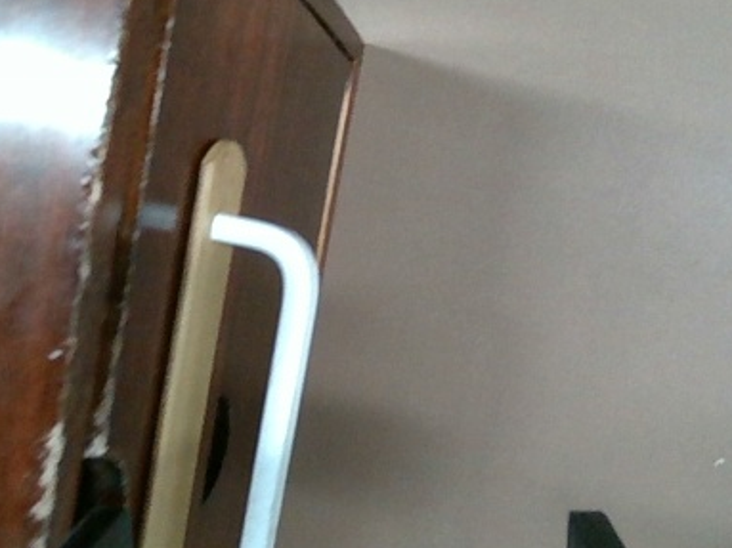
**Question:** What distance is pixel (x=239, y=33) from the camera at, in inches?
**Answer:** 8.3 inches

**Question:** depth from camera for the drawer at (x=266, y=90)
(in inches)
**Answer:** 9.5 inches

**Question:** how far away is pixel (x=601, y=138) from the camera in this shot
(in inches)
**Answer:** 13.3 inches

**Question:** Where along the depth axis is pixel (x=497, y=508), counting from the camera, in inches?
**Answer:** 13.8 inches

**Question:** Estimate how far from the lens pixel (x=123, y=337) is. (in inches)
**Answer:** 6.9 inches

